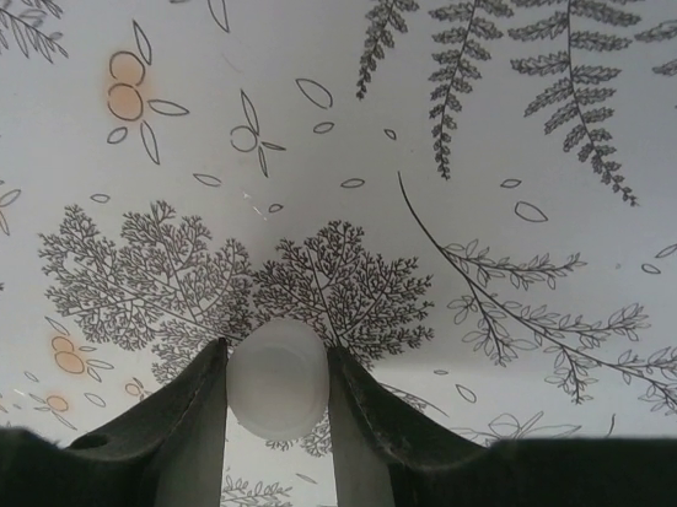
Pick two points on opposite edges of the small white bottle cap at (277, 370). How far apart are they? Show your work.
Actual size: about 3.6 cm
Opposite edges: (277, 319), (277, 441)
Size in the image = 441 - 319 = 122 px
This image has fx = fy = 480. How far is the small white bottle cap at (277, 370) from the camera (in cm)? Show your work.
Distance from the camera = focal length * actual size / size in the image = 480 * 3.6 / 122 = 14.2 cm
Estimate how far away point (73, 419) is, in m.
0.189
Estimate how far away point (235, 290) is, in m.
0.144
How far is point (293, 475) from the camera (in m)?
0.182
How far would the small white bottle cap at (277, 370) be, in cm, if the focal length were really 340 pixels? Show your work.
Distance from the camera = focal length * actual size / size in the image = 340 * 3.6 / 122 = 10.0 cm
